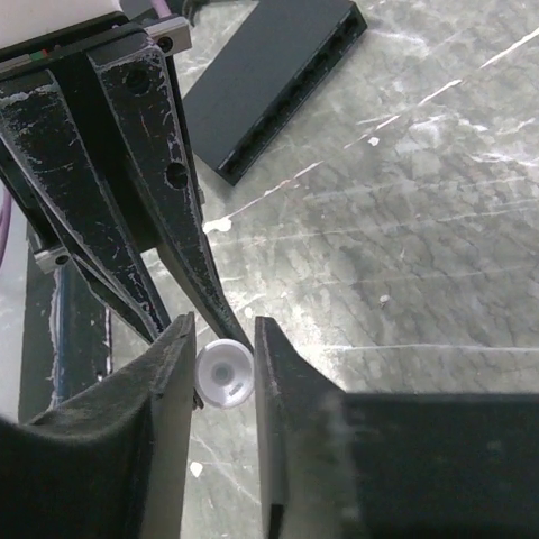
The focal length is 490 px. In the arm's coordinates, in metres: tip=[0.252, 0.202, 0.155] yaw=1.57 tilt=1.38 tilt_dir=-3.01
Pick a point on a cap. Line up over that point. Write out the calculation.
Cap: at (225, 372)
Going straight down, the gripper lands at: (228, 328)
Error right in the picture ≈ -0.002 m
Error up in the picture ≈ -0.013 m
Picture right, in the arm's axes = (cos(yaw), sin(yaw)) = (cos(1.57), sin(1.57)) = (0.001, 1.000)
Picture up, in the arm's axes = (-sin(yaw), cos(yaw)) = (-1.000, 0.001)
Move = error right × picture right + error up × picture up = -0.002 × (0.001, 1.000) + (-0.013) × (-1.000, 0.001) = (0.013, -0.002) m
Target = tip + move = (0.252, 0.202) + (0.013, -0.002) = (0.265, 0.200) m
Distance to move = √(0.013² + (-0.002)²) = 0.013 m
Lined up before the move (within 0.02 m)? 0.013 < 0.02, so yes
